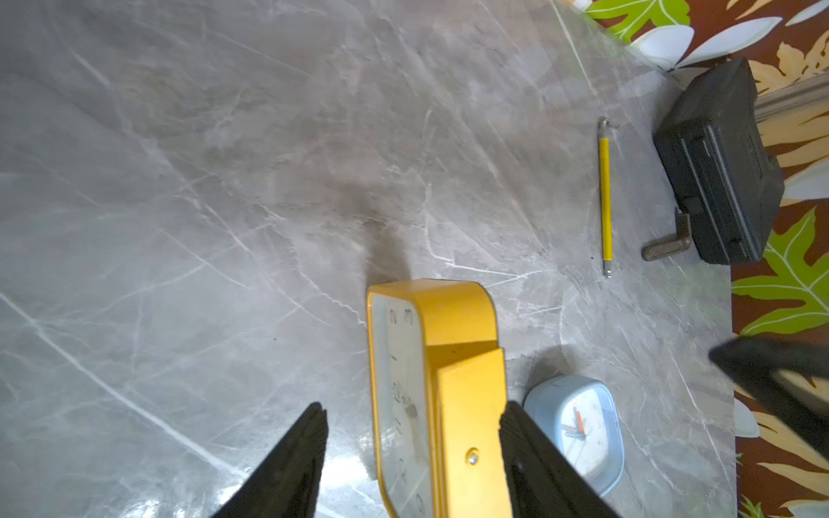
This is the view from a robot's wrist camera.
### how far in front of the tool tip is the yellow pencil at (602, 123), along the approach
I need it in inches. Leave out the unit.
13.0

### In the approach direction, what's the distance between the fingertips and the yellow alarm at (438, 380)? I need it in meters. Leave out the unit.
0.029

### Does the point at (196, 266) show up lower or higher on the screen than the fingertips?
Higher

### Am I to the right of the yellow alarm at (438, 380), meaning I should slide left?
No

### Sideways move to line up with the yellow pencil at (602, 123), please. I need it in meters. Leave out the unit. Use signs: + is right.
0.237

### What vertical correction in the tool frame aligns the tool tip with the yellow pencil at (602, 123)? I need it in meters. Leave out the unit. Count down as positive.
-0.064

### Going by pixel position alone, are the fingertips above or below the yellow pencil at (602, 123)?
Below

